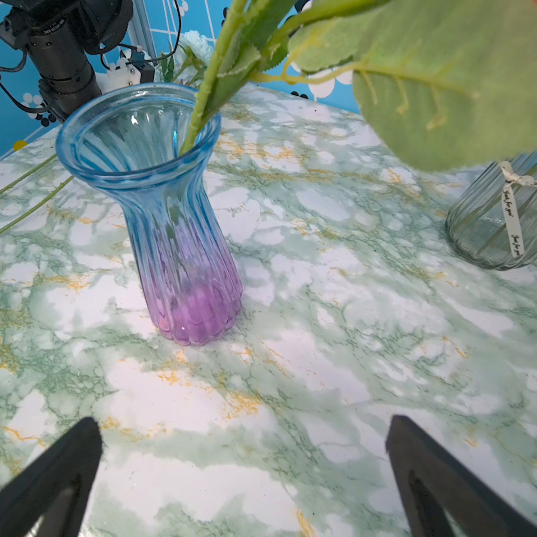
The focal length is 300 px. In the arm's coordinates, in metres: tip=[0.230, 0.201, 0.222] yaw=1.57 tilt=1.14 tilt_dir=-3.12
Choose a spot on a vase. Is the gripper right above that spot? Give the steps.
Vase: pixel (119, 142)
Spot straight below the gripper: (245, 487)
Gap right in the picture ≈ -0.089 m
Gap up in the picture ≈ 0.182 m
Picture right, in the arm's axes = (cos(yaw), sin(yaw)) = (cos(1.57), sin(1.57)) = (0.001, 1.000)
Picture up, in the arm's axes = (-sin(yaw), cos(yaw)) = (-1.000, 0.001)
Move = gap right · picture right + gap up · picture up = -0.089 · (0.001, 1.000) + 0.182 · (-1.000, 0.001) = (-0.182, -0.089) m
Goal = tip + move = (0.230, 0.201) + (-0.182, -0.089) = (0.048, 0.112) m
Distance to move = √((-0.182)² + (-0.089)²) = 0.203 m
Lined up (within 0.02 m)? 0.203 ≥ 0.02, so no
